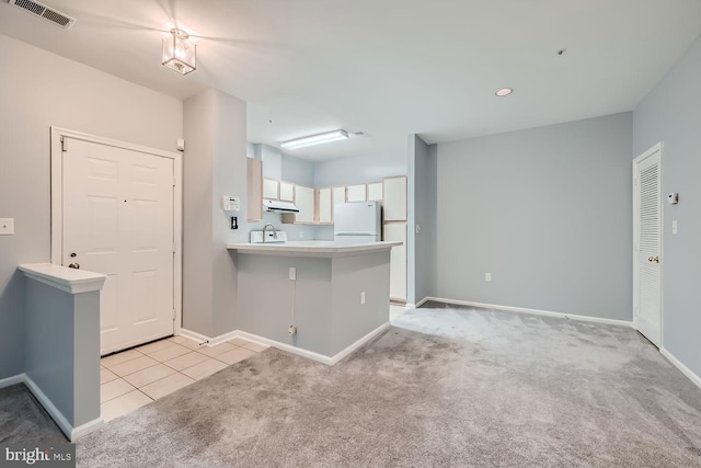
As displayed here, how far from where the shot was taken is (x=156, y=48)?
2438 millimetres

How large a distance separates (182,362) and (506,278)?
4.31m

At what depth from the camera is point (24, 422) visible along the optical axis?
1.82m

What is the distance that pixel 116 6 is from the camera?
1.96 metres

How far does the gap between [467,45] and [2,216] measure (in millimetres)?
3839

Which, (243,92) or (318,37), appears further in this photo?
(243,92)

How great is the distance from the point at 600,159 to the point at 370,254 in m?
3.33

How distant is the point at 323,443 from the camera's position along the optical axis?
1.66 m

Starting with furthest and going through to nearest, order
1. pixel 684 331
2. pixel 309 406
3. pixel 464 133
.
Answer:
pixel 464 133 → pixel 684 331 → pixel 309 406

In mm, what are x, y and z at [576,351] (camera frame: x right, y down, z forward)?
(2248, 1165, 2971)

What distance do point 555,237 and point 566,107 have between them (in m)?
1.69

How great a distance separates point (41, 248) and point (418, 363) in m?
3.34

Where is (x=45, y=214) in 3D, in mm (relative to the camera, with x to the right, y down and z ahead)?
(-2522, -163, 2471)

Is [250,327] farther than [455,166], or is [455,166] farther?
[455,166]

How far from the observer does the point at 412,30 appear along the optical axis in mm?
2236

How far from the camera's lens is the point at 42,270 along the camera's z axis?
6.89 feet

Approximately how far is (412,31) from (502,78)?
4.01ft

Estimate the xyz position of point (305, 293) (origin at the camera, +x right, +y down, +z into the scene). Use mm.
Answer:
(-425, 553, 2793)

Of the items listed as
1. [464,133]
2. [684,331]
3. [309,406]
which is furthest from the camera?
[464,133]

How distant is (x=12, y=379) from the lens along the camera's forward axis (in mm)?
2318

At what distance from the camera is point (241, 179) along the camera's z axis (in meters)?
3.37

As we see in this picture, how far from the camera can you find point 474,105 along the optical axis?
3576 mm

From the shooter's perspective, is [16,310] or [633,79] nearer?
[16,310]
